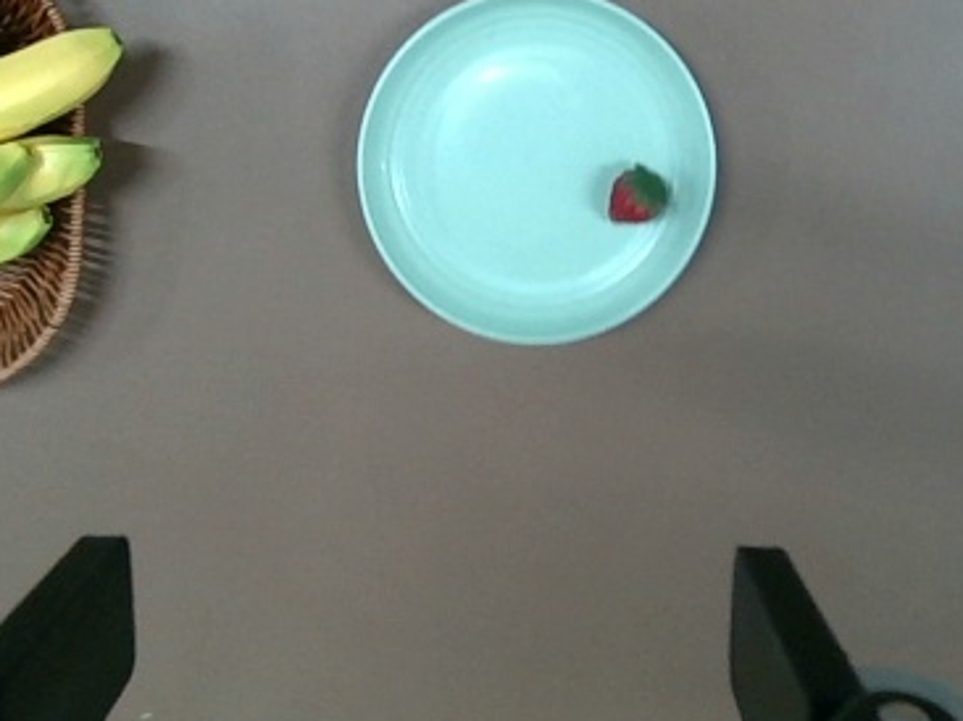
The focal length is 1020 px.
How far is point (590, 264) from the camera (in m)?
0.588
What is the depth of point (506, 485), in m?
0.623
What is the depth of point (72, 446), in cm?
63.4
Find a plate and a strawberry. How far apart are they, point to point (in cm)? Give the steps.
Plate: at (503, 122), depth: about 57.8 cm
Strawberry: at (638, 196), depth: about 56.2 cm
Offset in the image plane: about 8.5 cm
Depth offset = 57.8 - 56.2 = 1.6 cm
Total distance = sqrt(offset in the image plane^2 + depth offset^2) = sqrt(8.5^2 + 1.6^2) = 8.6 cm
